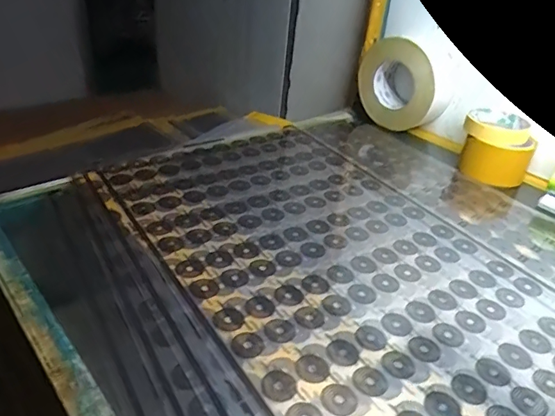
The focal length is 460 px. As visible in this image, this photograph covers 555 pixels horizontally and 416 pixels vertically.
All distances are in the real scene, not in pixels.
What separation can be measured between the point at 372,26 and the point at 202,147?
1.167 ft

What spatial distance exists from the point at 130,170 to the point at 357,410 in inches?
15.66

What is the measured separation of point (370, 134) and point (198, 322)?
1.549 feet

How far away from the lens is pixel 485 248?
495mm

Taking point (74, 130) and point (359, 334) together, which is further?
point (74, 130)

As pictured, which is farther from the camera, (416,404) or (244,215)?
(244,215)

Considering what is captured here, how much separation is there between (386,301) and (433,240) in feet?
0.398

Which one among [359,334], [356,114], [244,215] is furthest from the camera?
[356,114]

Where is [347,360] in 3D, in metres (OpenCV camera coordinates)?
(0.052, 0.115, 0.350)

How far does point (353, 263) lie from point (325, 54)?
70.6 centimetres

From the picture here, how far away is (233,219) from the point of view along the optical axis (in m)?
0.497

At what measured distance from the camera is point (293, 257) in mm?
451

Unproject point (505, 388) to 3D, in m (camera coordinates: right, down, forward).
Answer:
(0.168, 0.133, 0.342)

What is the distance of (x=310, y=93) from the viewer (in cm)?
108.2

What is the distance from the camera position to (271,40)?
1.146m

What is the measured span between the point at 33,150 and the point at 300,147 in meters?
0.753

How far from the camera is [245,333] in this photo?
0.363 metres

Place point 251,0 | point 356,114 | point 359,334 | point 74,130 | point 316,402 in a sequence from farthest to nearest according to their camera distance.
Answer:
point 74,130 > point 251,0 > point 356,114 > point 359,334 > point 316,402

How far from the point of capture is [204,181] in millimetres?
563

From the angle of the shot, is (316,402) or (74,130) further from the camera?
(74,130)

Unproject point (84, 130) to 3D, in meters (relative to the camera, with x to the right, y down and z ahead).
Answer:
(-0.495, -0.198, 1.193)

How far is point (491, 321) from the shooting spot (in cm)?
40.0

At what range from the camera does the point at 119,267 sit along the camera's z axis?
0.429 m
